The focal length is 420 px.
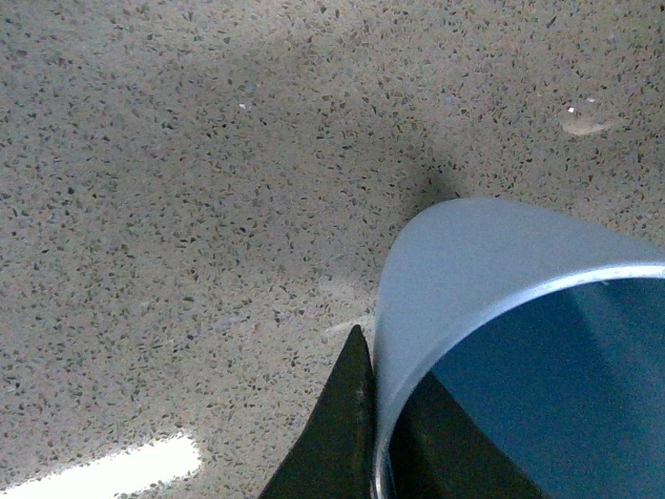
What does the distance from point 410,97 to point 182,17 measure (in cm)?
9.6

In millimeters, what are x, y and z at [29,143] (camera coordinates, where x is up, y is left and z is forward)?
(41, 117, 161)

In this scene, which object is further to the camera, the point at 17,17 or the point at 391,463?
the point at 17,17

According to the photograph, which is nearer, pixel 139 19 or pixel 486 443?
pixel 486 443

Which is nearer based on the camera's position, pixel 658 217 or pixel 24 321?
pixel 24 321

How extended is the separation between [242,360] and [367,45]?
0.467ft

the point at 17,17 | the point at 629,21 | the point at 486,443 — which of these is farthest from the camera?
the point at 629,21

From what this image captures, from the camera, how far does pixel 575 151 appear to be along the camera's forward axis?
0.612 feet

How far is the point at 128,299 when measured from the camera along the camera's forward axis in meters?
0.171

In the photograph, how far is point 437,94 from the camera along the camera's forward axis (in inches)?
6.96

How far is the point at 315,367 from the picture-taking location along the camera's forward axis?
0.184 metres

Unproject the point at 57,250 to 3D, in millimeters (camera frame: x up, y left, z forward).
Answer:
(0, 110, 166)

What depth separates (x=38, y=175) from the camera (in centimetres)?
16.3

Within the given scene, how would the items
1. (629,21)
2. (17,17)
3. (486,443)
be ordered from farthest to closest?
(629,21) → (17,17) → (486,443)

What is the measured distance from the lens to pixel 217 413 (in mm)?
182

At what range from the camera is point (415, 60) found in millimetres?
175

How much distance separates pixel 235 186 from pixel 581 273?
0.137 metres

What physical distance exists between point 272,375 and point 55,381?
90 mm

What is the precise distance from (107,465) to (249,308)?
9.3 centimetres

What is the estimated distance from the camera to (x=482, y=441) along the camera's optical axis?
0.064m

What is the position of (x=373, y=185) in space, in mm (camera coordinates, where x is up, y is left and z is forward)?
(27, -17, 178)

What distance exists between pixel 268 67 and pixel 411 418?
0.147 meters

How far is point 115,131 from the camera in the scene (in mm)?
164
